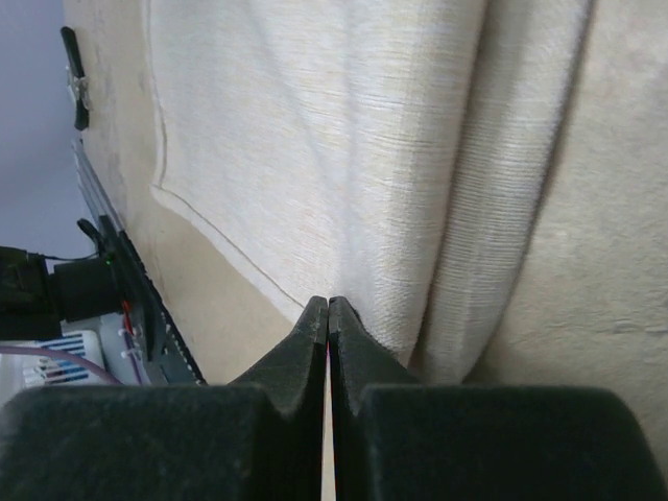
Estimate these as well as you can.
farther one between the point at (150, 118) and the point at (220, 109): The point at (150, 118).
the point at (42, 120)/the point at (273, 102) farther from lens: The point at (42, 120).
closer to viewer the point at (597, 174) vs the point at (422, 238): The point at (597, 174).
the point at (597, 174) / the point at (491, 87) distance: 1.1 in.
